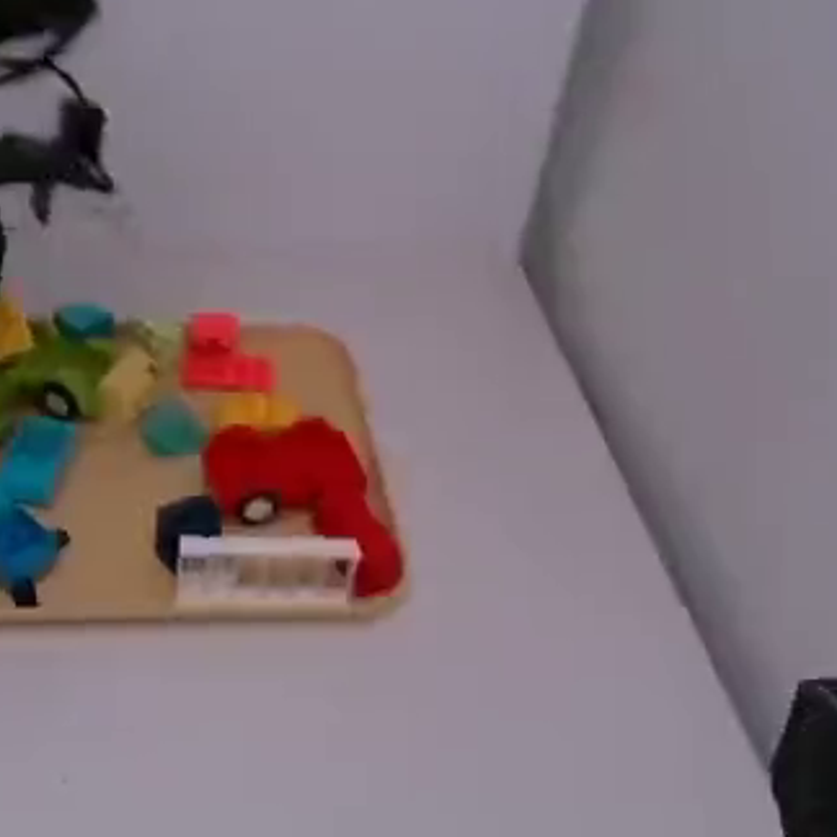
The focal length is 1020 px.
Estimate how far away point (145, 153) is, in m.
0.81
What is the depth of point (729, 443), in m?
0.60
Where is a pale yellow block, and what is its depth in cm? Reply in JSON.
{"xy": [127, 383], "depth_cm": 65.8}
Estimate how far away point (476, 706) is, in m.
0.53
